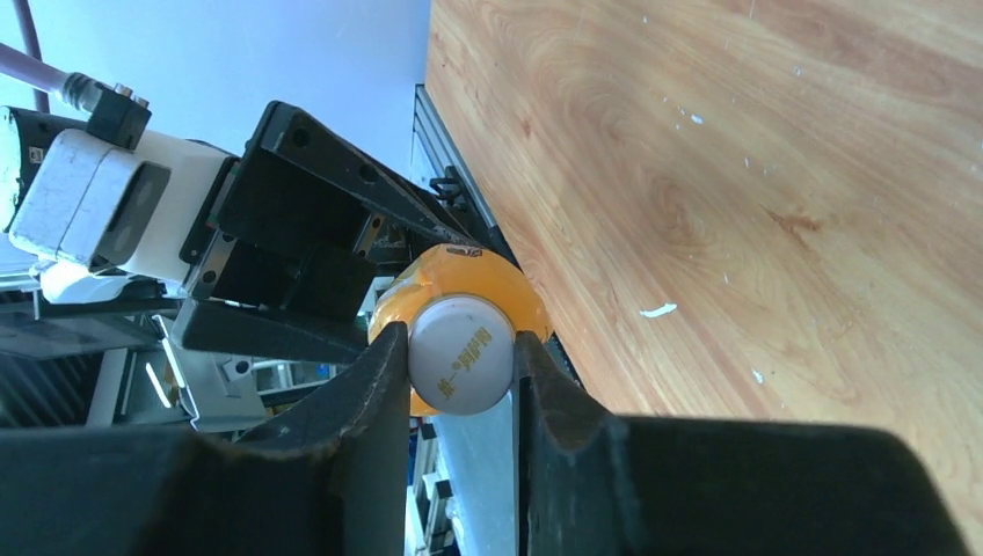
Measured against the claw, the orange shoulder at (x=516, y=290) lies right.
Measured along the approach axis, the fingertips are short of the orange shoulder at (x=516, y=290) by 16 mm.
